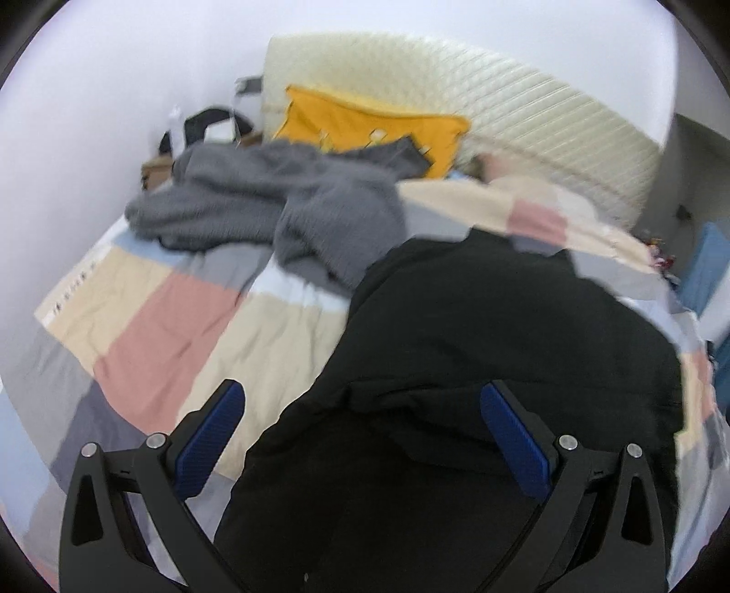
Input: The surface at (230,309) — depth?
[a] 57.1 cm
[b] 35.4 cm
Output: b
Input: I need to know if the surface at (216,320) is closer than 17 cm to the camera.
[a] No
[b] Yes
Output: a
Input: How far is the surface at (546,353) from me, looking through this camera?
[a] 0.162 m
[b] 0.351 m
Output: a
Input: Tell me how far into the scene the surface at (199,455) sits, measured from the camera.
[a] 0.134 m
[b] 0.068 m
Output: b
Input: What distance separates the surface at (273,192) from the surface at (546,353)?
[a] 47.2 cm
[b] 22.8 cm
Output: a
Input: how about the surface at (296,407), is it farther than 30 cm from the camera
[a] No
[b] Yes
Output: a
